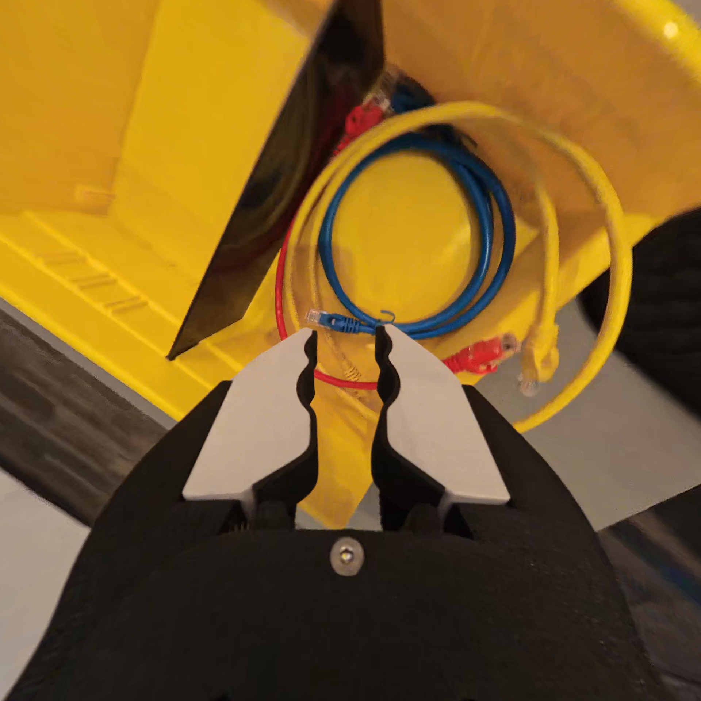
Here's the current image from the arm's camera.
Question: Depth comparison between the black divider @ 288,197 and the yellow bin @ 114,265: which is farther? Tell me briefly.
Answer: Farther: the yellow bin

Question: Depth comparison between point 481,402 and point 142,500: which is farther? Tell me briefly.
Answer: Farther: point 481,402

Question: Depth comparison between point 436,473 and point 102,142: which is farther? Tell me briefly.
Answer: Farther: point 102,142

